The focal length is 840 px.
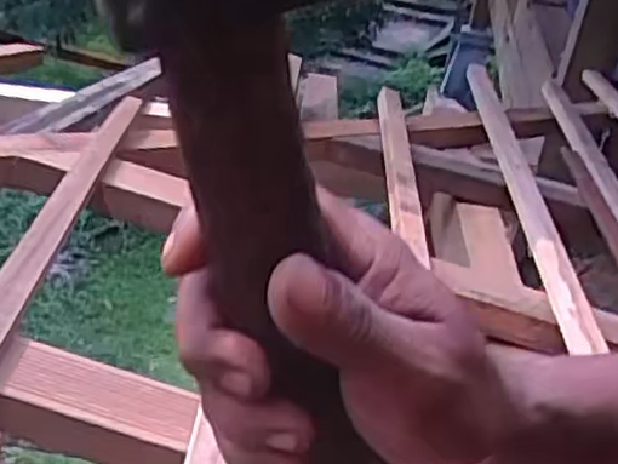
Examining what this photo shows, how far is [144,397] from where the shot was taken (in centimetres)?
68.5

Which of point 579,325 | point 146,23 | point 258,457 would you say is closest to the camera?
point 146,23

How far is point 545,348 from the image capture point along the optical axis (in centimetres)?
105.5

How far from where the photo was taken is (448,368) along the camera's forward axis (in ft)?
0.865

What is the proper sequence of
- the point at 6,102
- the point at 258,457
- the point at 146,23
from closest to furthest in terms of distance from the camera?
the point at 146,23 < the point at 258,457 < the point at 6,102

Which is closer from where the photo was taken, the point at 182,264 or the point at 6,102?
the point at 182,264

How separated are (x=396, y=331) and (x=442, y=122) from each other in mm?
1358

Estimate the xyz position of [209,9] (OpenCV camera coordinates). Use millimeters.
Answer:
(-26, -58, 213)

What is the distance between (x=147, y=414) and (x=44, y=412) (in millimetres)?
82

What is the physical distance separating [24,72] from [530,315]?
1275mm

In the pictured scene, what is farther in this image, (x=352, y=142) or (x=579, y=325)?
(x=352, y=142)

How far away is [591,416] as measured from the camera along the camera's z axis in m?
0.327

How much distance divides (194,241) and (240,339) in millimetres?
34

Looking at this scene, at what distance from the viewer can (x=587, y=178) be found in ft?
4.734

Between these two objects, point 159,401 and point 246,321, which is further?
point 159,401

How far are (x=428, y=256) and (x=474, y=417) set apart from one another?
78.5 cm

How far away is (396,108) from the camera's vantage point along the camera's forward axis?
1405mm

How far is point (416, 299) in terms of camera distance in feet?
0.888

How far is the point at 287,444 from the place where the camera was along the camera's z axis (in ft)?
0.873

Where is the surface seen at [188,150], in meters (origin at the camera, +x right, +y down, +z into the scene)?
(-0.034, -0.023, 0.230)

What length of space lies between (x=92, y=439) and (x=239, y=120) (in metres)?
0.489

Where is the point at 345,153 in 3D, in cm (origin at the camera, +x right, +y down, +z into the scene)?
(5.5, -12.4, 132.0)

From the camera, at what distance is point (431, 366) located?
0.260 m
